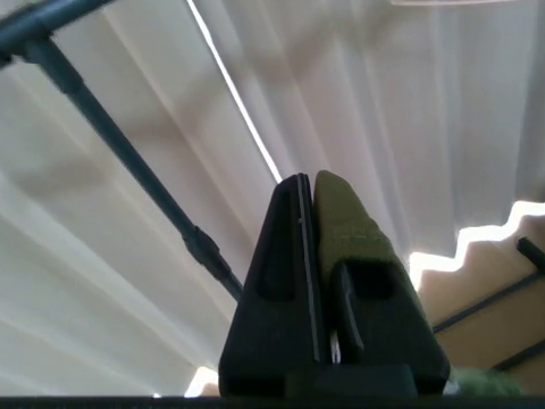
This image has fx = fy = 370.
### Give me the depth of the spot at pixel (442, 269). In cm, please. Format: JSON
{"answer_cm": 114.1}

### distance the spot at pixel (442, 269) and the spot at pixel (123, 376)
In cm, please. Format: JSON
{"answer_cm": 102.6}

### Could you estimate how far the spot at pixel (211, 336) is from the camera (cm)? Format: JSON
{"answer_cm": 110.6}

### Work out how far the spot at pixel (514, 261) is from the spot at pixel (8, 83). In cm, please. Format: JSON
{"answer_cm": 128.3}

